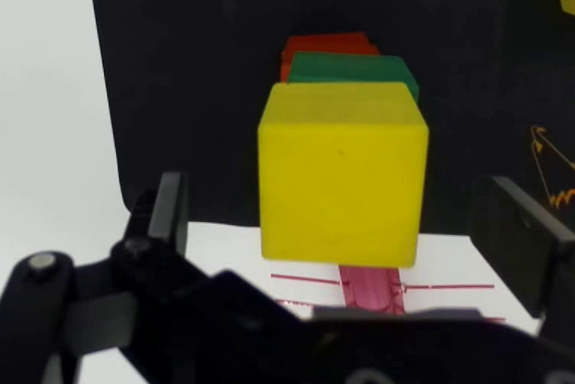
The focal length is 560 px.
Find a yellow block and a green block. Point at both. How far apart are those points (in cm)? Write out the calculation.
Yellow block: at (343, 133), depth ≈ 16.5 cm
Green block: at (319, 66), depth ≈ 25.0 cm
Offset in the image plane ≈ 3.0 cm
Depth offset = 25.0 − 16.5 = 8.5 cm
Straight-line distance = √(offset in the image plane² + depth offset²) = √(3.0² + 8.5²) = 9.0 cm
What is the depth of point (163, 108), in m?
0.410
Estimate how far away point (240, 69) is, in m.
0.388
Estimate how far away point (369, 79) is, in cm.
22.4
